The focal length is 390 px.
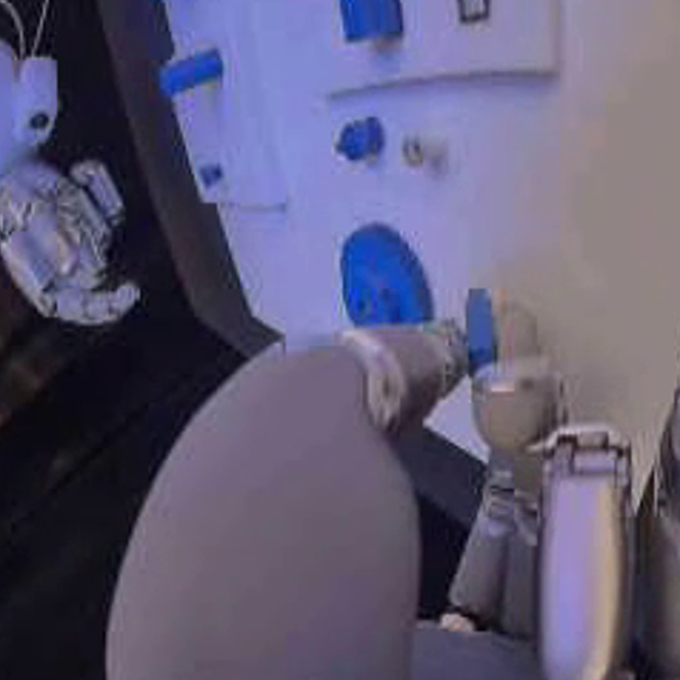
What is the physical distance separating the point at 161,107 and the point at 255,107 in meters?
0.247

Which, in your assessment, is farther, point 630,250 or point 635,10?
point 630,250

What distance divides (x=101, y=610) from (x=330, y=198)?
0.909 m

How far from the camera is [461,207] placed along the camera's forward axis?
14.9cm

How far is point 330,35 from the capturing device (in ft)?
0.522

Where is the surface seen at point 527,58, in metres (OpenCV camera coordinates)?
(0.052, -0.070, 0.098)

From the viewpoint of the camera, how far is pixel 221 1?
0.724 ft

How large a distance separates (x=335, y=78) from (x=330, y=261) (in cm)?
10.1

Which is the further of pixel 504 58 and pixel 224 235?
pixel 224 235

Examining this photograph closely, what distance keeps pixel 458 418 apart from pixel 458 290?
70mm

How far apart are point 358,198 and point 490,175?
0.273 ft

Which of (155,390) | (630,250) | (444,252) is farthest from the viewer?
(155,390)

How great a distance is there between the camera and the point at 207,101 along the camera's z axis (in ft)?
0.927

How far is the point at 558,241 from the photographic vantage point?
119mm

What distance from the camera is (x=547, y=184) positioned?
0.114 m

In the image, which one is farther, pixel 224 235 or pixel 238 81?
pixel 224 235

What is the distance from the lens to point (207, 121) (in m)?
0.296

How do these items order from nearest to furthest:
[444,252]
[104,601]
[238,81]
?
[444,252] → [238,81] → [104,601]

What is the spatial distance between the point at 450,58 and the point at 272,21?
0.386 ft

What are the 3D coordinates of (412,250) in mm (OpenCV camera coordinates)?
(34, -35, 182)

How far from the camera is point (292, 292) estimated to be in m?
0.318

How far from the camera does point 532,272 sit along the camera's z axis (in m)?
0.133

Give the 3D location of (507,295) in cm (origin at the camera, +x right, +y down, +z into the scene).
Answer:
(6.6, -1.6, 14.7)
